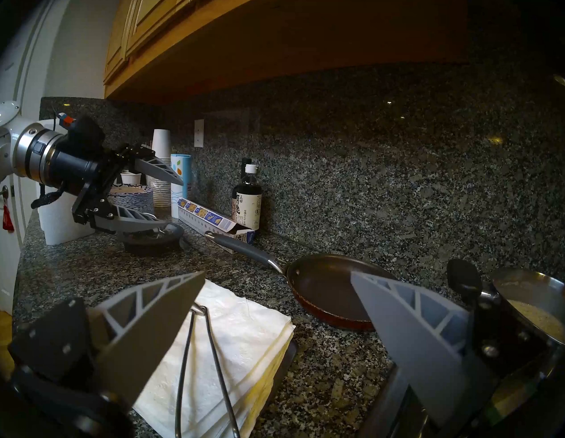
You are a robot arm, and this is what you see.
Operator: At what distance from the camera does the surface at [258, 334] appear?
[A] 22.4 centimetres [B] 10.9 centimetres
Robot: A
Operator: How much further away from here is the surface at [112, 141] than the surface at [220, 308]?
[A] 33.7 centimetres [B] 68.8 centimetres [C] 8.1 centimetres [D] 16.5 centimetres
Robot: B
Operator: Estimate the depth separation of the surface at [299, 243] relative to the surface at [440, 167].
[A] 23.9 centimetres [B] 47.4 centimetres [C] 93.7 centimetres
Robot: A
